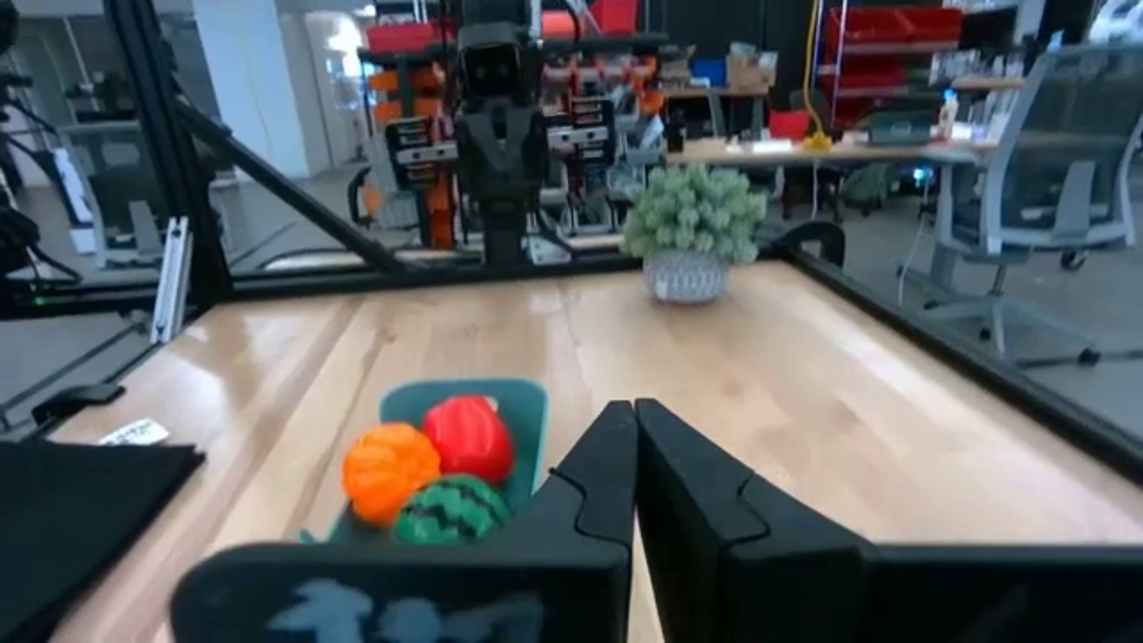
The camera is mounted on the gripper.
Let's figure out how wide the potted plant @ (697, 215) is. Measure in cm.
13.3 cm

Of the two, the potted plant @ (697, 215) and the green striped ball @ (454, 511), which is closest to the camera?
the green striped ball

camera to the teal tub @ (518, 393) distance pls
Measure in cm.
35.8 cm

